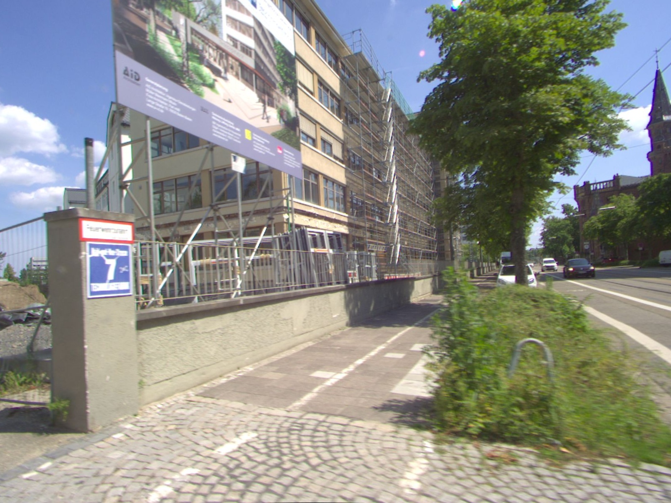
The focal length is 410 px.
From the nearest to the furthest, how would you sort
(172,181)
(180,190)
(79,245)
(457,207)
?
(79,245), (457,207), (172,181), (180,190)

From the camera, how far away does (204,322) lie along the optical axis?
17.0 ft

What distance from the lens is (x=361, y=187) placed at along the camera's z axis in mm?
40841

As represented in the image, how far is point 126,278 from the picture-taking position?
156 inches

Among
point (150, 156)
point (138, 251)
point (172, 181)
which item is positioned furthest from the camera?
point (172, 181)

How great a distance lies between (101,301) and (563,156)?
13031mm

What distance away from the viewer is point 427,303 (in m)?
16.6

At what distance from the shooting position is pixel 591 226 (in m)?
74.3

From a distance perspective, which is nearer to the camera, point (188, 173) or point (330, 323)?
point (330, 323)

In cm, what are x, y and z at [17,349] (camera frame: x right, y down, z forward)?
(-695, 205, 855)

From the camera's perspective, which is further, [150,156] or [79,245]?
[150,156]

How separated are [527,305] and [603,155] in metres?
17.2

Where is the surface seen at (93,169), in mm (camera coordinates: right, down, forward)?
(-2376, -774, 3920)

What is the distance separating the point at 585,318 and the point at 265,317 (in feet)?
16.9

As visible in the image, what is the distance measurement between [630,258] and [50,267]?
96314mm

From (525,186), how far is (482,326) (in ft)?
32.7

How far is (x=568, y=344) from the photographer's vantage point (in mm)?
5839

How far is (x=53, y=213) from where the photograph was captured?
3.67 m

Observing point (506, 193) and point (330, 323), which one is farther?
point (506, 193)

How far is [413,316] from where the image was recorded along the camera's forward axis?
1197 centimetres

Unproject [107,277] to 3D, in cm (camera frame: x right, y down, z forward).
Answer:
(-215, 23, 376)

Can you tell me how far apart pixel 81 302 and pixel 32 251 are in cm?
103

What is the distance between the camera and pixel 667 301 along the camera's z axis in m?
13.9
